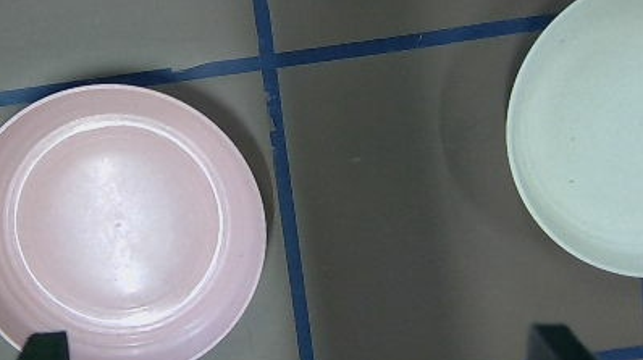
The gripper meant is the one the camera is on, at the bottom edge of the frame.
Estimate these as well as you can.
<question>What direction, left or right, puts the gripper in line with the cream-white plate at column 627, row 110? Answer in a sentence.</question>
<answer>To grasp the cream-white plate at column 627, row 110, the jaws have to slide right.</answer>
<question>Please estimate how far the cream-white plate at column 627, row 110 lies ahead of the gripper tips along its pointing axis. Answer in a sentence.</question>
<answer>Along the gripper's pointing direction, the cream-white plate at column 627, row 110 lies ahead of the fingertips by 0.342 m.</answer>
